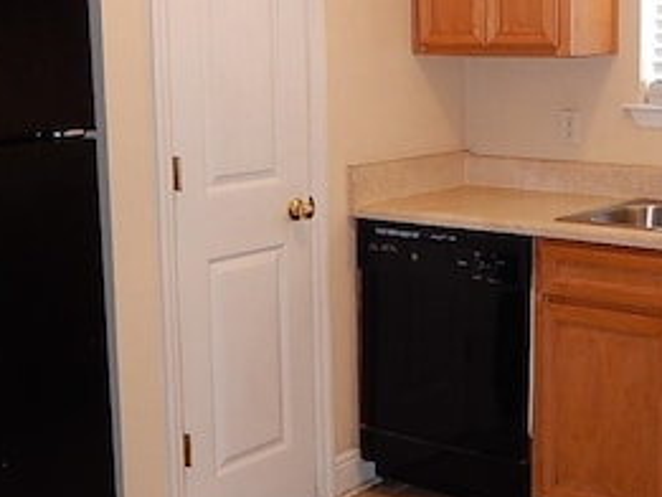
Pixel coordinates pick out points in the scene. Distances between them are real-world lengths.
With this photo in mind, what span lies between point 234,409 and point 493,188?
118cm

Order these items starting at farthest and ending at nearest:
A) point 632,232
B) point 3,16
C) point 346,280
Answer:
1. point 346,280
2. point 632,232
3. point 3,16

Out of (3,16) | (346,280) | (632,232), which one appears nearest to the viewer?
(3,16)

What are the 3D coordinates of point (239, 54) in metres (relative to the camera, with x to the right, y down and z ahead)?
(-0.24, -0.52, 3.36)

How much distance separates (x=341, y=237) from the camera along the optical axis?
3755mm

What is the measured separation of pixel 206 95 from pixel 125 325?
63 centimetres

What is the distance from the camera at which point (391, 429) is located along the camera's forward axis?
3809 mm

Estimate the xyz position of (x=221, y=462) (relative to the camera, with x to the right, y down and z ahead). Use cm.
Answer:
(-29, 58, 347)

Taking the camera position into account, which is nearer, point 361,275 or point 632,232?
point 632,232

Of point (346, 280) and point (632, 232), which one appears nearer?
point (632, 232)

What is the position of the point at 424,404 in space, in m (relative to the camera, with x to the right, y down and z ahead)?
(0.28, 0.47, 3.72)

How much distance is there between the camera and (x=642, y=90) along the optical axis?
3744mm

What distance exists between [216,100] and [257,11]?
0.28 m

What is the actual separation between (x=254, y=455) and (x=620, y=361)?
1.07 metres

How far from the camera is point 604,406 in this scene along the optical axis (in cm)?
332

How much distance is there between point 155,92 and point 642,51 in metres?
1.53

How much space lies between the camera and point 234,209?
3.40 m

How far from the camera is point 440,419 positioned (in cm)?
369

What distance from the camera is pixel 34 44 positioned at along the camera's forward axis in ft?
8.90

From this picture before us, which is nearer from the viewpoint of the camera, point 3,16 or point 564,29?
point 3,16

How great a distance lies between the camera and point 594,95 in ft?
12.6

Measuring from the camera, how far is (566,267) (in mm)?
3329

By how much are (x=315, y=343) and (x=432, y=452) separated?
0.48 m
